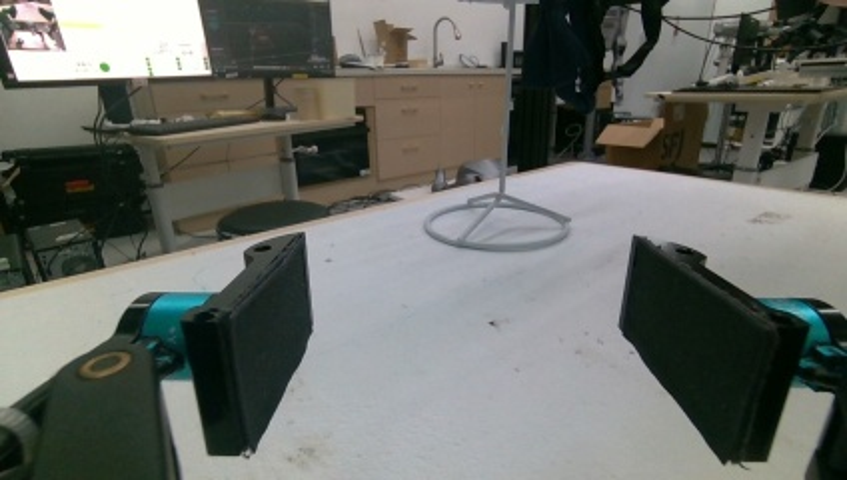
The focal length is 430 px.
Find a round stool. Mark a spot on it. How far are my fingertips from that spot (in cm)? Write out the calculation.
Where the fingertips would meet: pixel (463, 264), depth ~ 11.2 cm
Round stool: pixel (268, 215), depth ~ 123.3 cm
Forward = object depth - fingertip depth = 123.3 - 11.2 = 112.1 cm
Right of the fingertips ~ -44.8 cm
Down from the fingertips ~ -7.3 cm
Straight-line distance = sqrt(forward**2 + right**2 + down**2) = sqrt(112.1**2 + (-44.8)**2 + (-7.3)**2) = 120.9 cm
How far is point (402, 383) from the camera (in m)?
0.204
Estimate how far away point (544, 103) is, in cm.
170.0
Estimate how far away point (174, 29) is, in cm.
147.3
